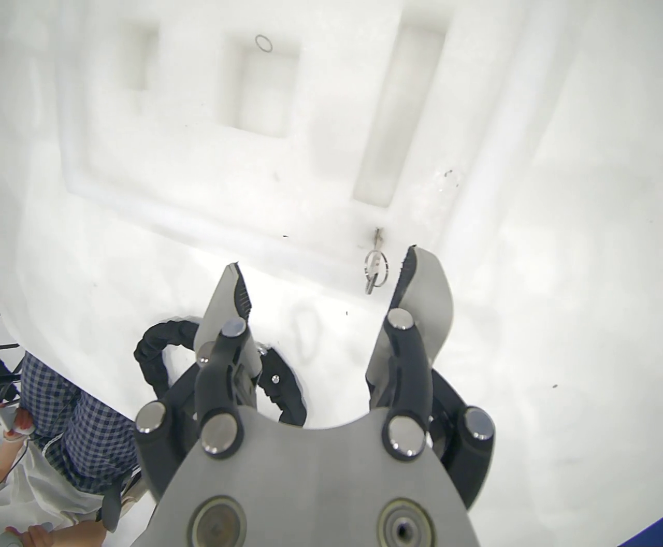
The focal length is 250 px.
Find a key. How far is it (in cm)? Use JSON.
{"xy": [374, 265], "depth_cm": 15.8}
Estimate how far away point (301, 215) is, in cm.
16.4
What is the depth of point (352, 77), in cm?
13.2
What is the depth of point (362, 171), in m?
0.147
